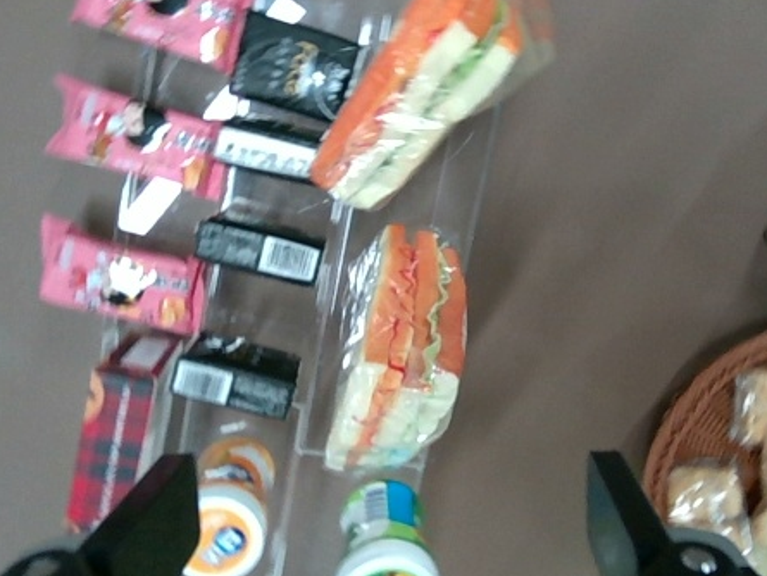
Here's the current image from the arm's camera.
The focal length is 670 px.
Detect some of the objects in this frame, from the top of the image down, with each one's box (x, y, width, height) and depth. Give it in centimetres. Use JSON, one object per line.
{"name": "black box", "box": [229, 12, 131, 109], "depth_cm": 39.4}
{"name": "pink snack package", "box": [45, 74, 183, 126], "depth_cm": 43.7}
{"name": "black box", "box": [214, 119, 107, 62], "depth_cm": 37.7}
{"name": "pink snack package", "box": [40, 214, 165, 122], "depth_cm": 45.1}
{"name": "black box", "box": [195, 216, 129, 69], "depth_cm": 38.8}
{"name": "wrapped sandwich", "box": [326, 224, 141, 247], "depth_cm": 30.0}
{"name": "red plaid box", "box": [67, 333, 114, 198], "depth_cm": 42.3}
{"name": "black box", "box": [171, 333, 129, 86], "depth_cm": 39.6}

